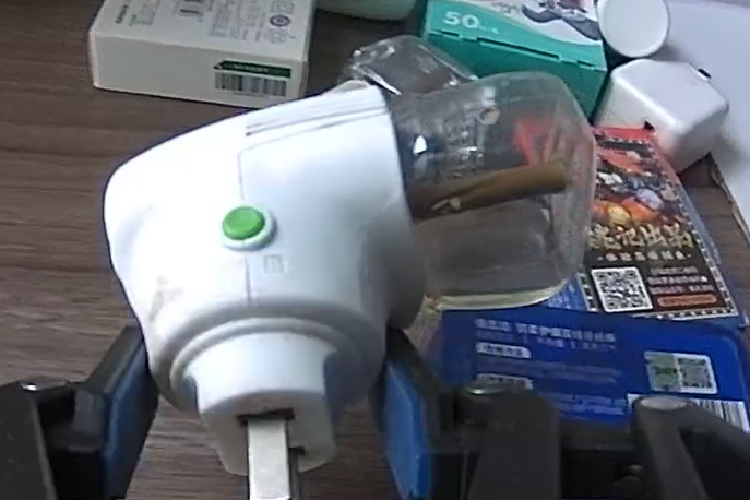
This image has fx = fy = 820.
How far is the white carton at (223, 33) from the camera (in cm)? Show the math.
True size ≈ 7.5 cm
Opposite edges: (96, 19), (308, 43)
Size in the image = √((308 - 96)² + (43 - 19)²) = 213 px
Depth = focal length × true size / size in the image = 820 × 7.5 / 213 = 28.9 cm
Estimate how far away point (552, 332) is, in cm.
18.8
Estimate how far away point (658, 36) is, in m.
0.285
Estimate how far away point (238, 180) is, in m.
0.136
